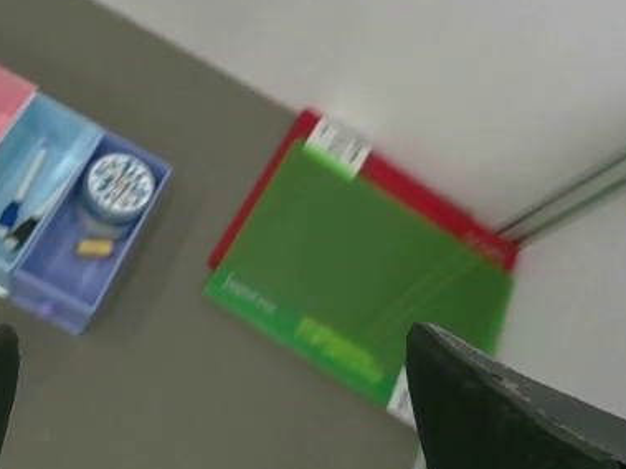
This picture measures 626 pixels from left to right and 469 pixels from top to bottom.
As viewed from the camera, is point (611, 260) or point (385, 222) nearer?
point (611, 260)

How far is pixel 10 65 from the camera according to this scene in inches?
26.21

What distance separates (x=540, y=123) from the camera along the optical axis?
707mm

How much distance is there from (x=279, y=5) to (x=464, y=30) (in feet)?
0.62

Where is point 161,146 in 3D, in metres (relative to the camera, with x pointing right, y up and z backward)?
(-0.168, 0.098, -0.703)

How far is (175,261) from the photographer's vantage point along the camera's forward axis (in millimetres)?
654

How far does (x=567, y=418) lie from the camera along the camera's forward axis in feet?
0.31

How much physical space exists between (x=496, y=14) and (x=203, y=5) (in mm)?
304

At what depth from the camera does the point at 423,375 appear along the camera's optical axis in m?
0.14

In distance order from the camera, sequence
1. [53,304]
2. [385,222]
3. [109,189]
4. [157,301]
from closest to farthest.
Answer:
[53,304], [109,189], [157,301], [385,222]

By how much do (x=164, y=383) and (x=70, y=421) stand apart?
93mm

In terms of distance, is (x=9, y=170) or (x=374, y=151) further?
(x=374, y=151)

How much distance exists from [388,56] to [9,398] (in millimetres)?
620

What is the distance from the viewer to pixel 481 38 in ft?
2.12

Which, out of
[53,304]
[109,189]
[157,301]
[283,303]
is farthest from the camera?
[283,303]

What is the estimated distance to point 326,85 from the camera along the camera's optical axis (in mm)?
754

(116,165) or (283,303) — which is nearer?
(116,165)

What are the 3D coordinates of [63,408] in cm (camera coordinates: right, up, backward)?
(-22.2, -15.6, -55.2)

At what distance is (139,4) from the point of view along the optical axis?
734 millimetres

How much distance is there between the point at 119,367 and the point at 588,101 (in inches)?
20.51

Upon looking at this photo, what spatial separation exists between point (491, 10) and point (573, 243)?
0.900 feet

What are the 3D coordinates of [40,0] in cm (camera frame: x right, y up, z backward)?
(-31.3, 27.0, -71.4)

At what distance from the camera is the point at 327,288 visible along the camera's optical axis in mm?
707
